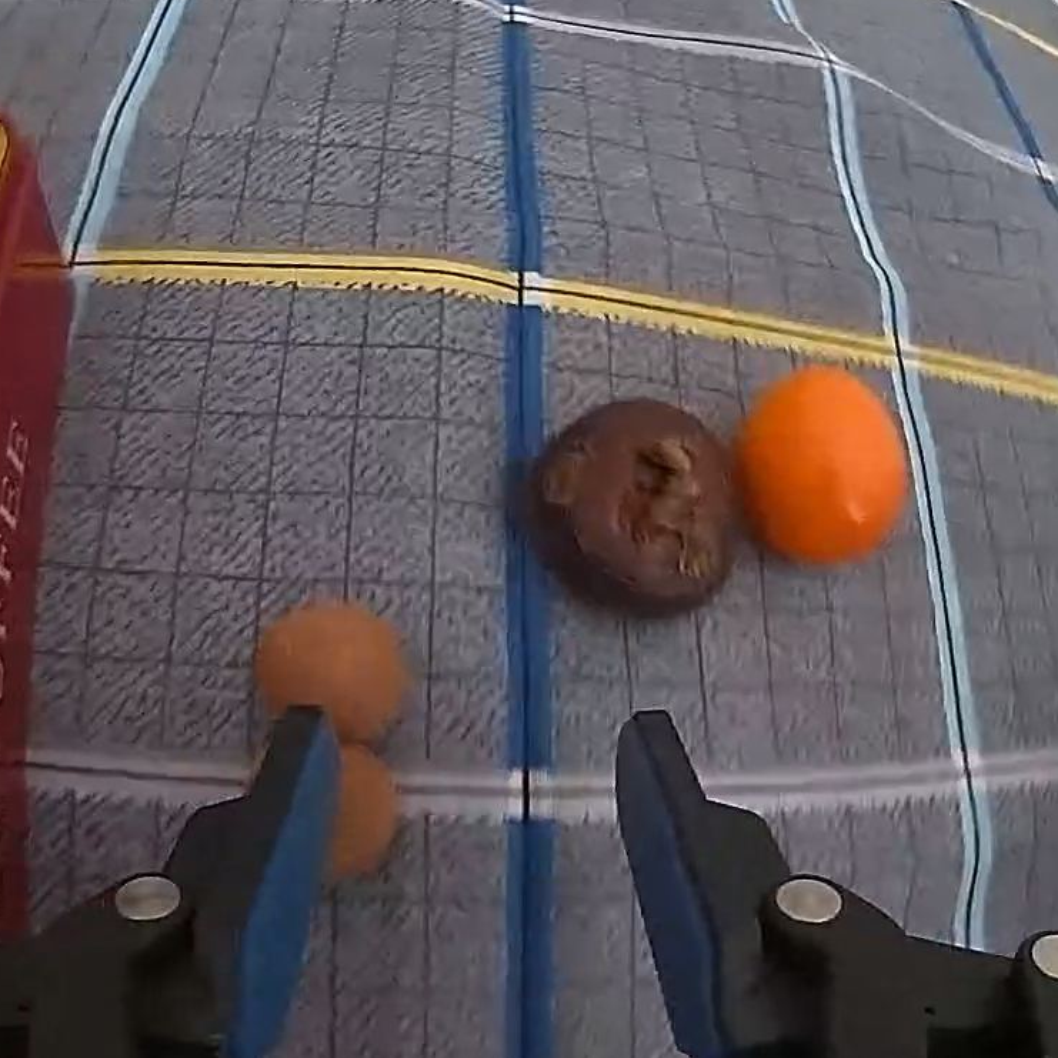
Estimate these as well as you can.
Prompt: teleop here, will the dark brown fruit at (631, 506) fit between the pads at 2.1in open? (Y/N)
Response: Y

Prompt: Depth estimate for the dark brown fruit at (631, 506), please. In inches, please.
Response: 6.1

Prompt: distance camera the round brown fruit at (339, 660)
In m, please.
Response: 0.138

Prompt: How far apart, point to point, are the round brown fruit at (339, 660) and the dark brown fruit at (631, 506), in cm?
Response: 5.8

